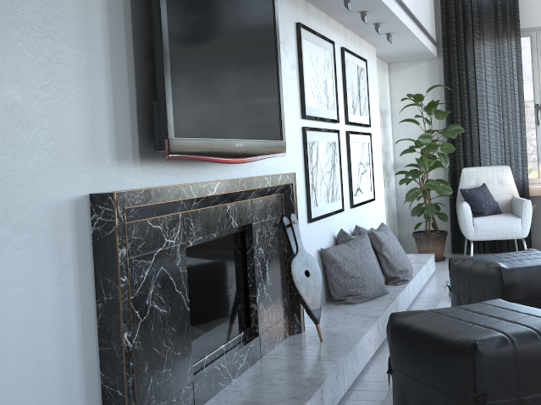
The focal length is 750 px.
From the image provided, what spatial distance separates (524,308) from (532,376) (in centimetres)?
45

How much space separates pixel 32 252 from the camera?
5.94 feet

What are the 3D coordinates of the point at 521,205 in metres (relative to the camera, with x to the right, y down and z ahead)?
(2.13, 0.03, 6.36)

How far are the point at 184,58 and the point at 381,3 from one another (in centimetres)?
239

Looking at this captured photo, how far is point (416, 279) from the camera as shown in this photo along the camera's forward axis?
16.8 ft

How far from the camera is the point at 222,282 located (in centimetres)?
294

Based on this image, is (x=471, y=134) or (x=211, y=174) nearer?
(x=211, y=174)

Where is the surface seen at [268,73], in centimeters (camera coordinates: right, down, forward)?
(-1, -55, 317)

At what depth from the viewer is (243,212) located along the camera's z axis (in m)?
3.06

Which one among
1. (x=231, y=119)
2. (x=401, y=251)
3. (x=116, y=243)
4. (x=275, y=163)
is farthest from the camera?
(x=401, y=251)

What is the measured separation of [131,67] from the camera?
90.3 inches

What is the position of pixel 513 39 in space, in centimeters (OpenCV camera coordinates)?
(225, -151, 686)

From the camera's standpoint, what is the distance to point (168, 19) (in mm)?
2289

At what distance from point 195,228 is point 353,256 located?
1868mm

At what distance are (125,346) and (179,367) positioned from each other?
434mm

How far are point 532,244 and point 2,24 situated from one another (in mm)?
6182

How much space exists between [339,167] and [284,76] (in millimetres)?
1101

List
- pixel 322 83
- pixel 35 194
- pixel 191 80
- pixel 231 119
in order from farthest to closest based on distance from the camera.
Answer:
1. pixel 322 83
2. pixel 231 119
3. pixel 191 80
4. pixel 35 194

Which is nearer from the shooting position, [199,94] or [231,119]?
[199,94]

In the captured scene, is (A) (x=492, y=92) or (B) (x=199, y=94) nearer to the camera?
(B) (x=199, y=94)

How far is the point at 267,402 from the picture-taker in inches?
102

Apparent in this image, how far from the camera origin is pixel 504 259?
13.4ft

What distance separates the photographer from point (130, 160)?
7.45 ft
